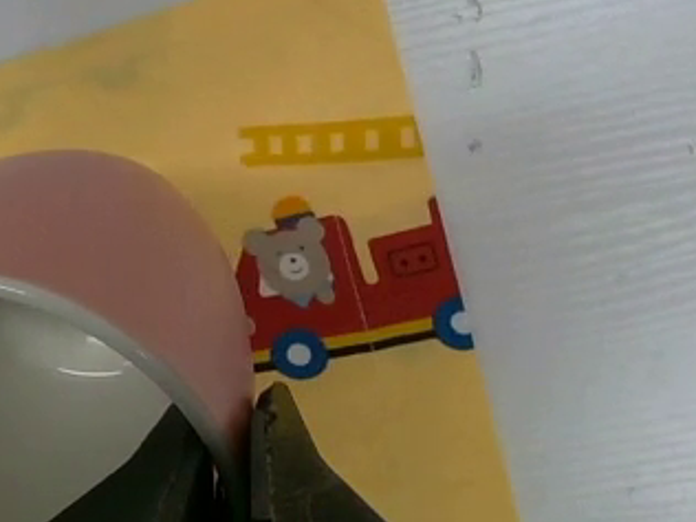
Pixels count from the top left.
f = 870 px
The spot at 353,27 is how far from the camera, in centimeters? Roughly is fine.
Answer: about 28 centimeters
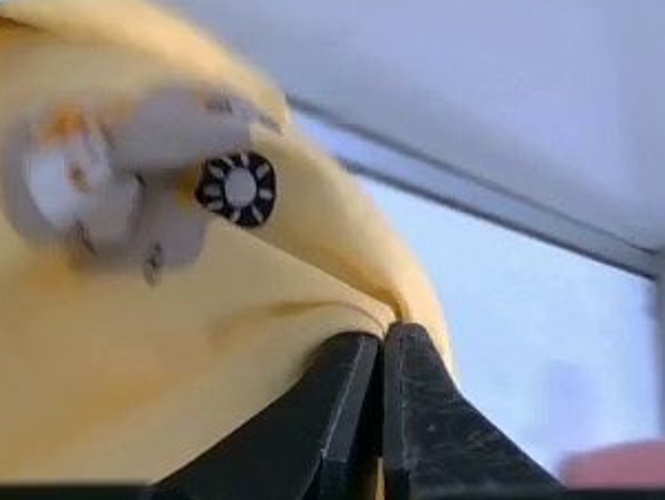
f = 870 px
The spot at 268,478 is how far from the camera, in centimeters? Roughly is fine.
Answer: about 8 centimeters
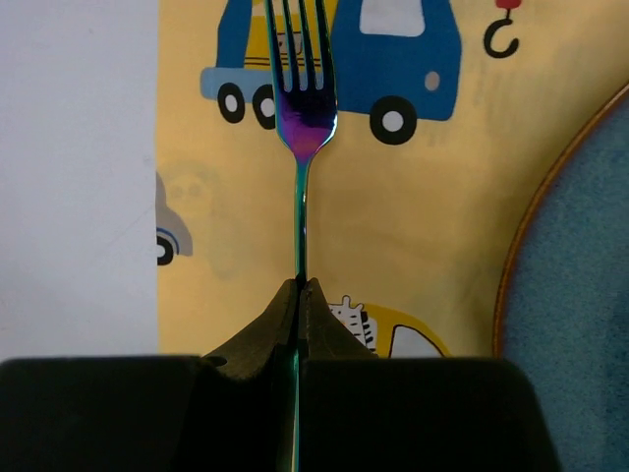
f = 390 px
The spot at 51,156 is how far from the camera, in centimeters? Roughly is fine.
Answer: about 24 centimeters
